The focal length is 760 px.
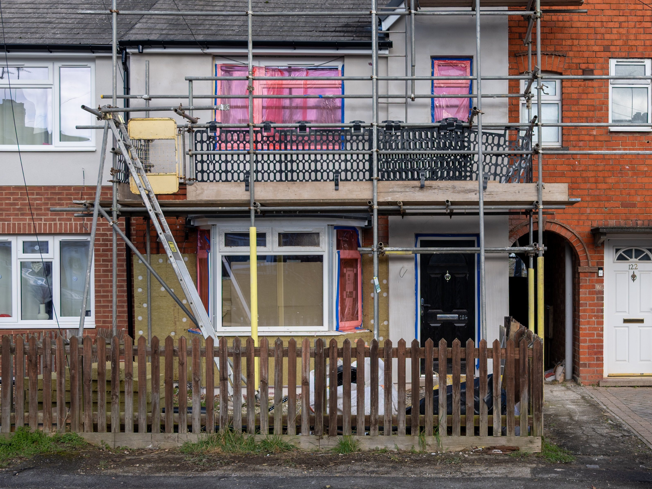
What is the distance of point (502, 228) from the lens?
11515 mm

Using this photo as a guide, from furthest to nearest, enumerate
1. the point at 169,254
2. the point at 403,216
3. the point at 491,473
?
the point at 403,216
the point at 169,254
the point at 491,473

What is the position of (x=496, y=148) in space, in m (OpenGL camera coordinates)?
(2.50, 1.41, -10.94)

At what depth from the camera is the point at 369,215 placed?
11.6 meters

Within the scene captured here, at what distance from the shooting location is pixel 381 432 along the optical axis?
8.19 m

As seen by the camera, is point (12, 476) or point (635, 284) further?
point (635, 284)

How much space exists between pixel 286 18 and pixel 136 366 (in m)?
6.46

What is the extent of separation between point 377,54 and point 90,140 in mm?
4916

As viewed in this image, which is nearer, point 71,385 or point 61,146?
point 71,385

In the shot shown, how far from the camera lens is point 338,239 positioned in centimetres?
1196

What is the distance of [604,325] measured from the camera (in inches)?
477

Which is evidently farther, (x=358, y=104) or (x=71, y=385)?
(x=358, y=104)

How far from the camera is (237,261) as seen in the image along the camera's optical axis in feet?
39.9

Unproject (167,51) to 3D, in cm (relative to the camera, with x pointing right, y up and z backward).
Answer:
(-242, 299, -1214)

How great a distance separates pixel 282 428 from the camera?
8322 mm

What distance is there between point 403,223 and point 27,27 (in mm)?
6970

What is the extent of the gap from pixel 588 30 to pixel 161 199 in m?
7.23

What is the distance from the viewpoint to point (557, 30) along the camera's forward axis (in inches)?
470

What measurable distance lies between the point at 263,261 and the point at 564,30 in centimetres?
611

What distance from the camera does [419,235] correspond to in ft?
38.9

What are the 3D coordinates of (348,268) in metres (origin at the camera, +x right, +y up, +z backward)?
(0.37, -0.37, -11.97)

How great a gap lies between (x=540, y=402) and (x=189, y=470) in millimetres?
3579

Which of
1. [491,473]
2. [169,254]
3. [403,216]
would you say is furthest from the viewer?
[403,216]
